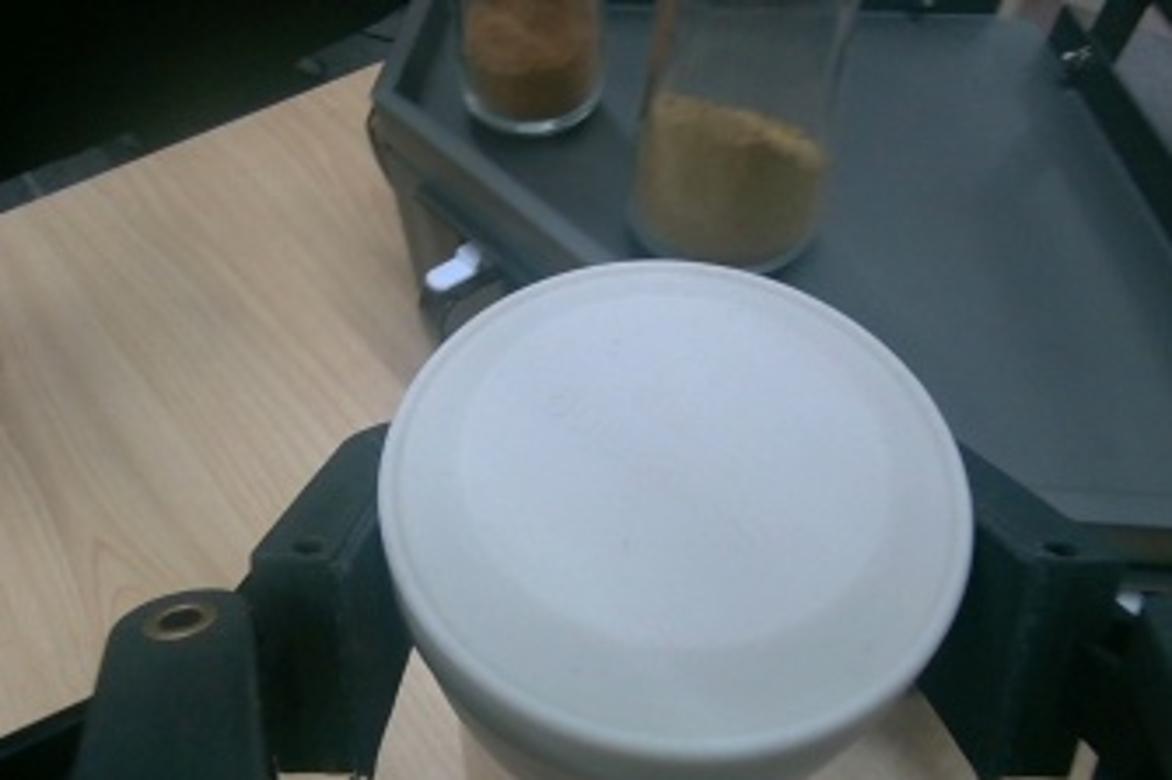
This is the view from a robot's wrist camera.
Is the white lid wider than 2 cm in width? Yes.
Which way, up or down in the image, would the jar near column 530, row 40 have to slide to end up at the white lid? Down.
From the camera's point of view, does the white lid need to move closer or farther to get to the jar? Farther.
